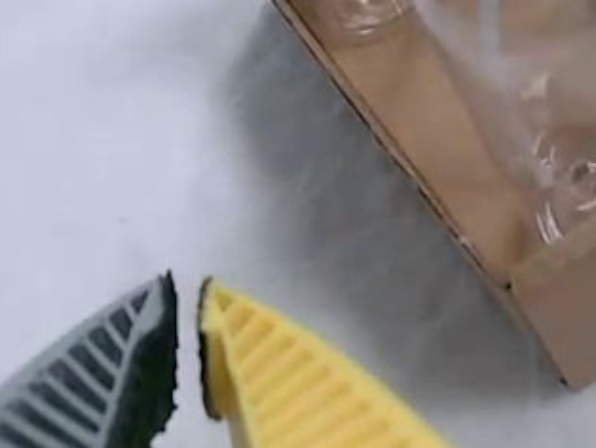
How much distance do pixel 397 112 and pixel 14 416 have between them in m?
0.12

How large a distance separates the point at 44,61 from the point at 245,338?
0.524 feet

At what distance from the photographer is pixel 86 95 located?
0.793ft

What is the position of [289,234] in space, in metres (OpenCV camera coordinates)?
(-0.002, 0.002, 0.198)

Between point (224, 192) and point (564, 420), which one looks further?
point (224, 192)

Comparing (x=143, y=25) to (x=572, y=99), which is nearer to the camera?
(x=572, y=99)

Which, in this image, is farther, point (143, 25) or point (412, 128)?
point (143, 25)

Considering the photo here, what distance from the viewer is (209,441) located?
0.18 metres

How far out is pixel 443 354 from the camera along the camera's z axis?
0.17 metres

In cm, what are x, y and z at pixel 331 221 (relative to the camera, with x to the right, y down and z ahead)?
(0.7, -0.1, 19.6)

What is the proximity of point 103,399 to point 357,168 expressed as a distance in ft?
0.34

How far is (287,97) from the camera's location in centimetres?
21.3

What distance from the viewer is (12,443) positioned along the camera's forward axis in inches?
3.89

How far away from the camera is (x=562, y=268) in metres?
0.12

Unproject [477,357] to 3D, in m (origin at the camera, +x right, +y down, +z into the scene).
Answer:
(0.034, 0.025, 0.173)

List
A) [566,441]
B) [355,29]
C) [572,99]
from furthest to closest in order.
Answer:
1. [355,29]
2. [566,441]
3. [572,99]

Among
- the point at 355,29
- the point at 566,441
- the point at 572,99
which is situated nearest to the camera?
the point at 572,99

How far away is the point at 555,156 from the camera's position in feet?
0.48

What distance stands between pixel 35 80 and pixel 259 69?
0.08 m

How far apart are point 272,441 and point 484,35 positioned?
0.06 m

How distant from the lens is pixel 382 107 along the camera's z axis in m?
0.20

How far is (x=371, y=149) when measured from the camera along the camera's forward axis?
199 mm

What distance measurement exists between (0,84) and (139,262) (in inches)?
3.48
